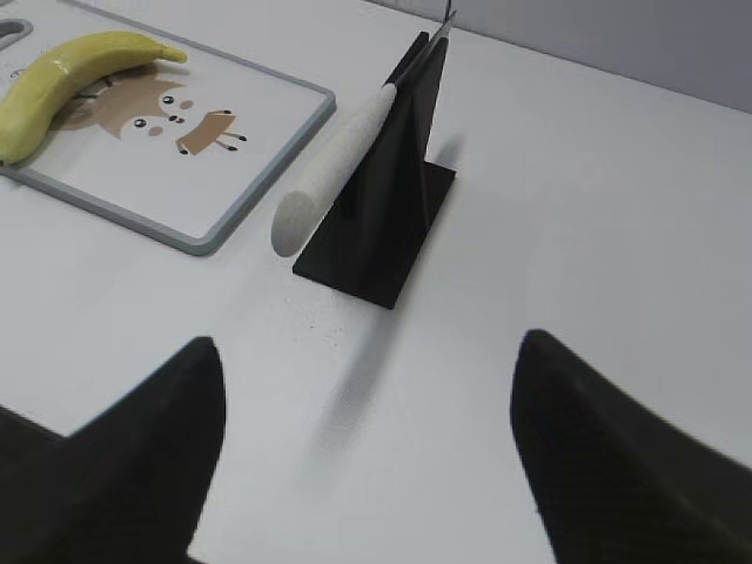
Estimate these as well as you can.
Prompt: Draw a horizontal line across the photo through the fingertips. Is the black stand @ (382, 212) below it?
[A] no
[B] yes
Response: A

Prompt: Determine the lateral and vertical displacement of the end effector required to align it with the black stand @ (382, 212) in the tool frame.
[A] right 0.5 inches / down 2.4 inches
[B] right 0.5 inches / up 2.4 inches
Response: A

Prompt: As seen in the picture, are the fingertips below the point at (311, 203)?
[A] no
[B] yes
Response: B

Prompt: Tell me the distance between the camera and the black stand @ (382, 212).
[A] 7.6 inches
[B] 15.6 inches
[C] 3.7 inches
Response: B

